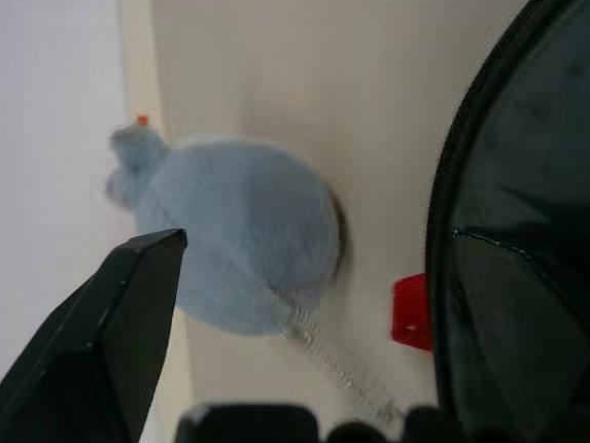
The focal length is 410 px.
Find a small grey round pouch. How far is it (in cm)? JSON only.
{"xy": [235, 233], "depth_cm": 13.2}
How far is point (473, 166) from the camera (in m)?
0.102
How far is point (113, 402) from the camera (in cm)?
6.4
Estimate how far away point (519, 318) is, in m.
0.078
